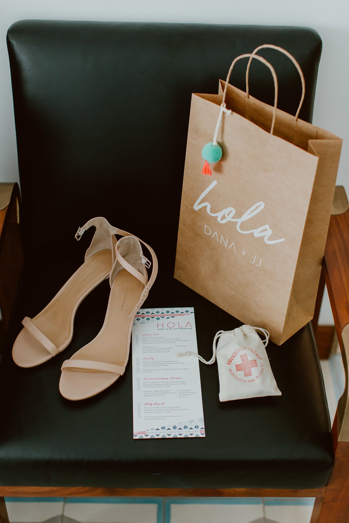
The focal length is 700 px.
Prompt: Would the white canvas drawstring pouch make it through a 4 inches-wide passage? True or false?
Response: true

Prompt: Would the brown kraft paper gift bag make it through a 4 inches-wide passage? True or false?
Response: false

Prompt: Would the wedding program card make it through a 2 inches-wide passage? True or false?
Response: false

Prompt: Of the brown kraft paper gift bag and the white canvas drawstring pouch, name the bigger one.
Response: brown kraft paper gift bag

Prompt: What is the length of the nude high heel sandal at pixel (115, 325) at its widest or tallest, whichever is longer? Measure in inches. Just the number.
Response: 9.5

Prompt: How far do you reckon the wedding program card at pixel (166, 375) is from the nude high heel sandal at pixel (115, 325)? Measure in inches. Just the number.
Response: 4.4

